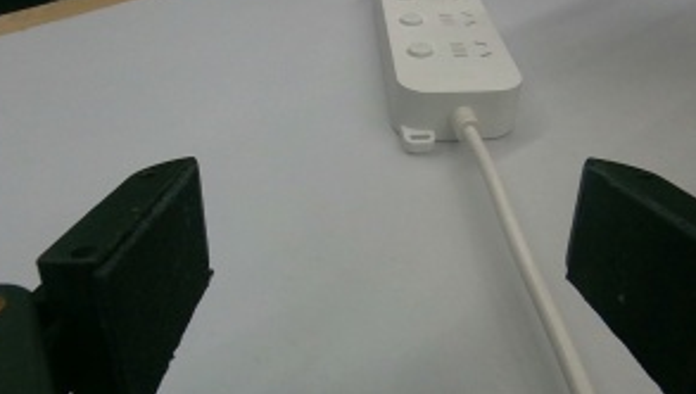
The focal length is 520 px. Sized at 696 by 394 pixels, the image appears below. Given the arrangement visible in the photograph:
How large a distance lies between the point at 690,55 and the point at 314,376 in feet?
1.130

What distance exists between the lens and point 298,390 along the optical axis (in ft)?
0.598

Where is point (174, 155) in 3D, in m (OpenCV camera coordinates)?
(-0.097, -0.023, 0.289)

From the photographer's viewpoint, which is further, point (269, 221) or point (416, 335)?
point (269, 221)

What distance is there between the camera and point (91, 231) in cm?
7.8

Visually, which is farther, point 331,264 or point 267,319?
point 331,264

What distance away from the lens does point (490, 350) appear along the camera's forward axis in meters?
0.192

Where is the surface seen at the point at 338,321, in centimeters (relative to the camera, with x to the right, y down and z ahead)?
(-0.4, 5.0, 20.4)

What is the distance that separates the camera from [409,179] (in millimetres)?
268

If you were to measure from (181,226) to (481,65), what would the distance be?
0.235 metres

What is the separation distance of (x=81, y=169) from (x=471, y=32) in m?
0.241

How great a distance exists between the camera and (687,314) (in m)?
0.080

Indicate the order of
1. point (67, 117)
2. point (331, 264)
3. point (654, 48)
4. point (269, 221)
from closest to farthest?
point (331, 264) → point (269, 221) → point (67, 117) → point (654, 48)

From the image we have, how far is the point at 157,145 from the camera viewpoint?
0.296 meters

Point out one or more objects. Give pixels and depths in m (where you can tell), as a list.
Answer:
- strip [445,29]: 0.324 m
- cable [535,286]

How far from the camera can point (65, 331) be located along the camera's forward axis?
0.073 meters

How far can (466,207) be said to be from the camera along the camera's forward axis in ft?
0.821

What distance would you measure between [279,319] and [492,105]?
0.520 ft
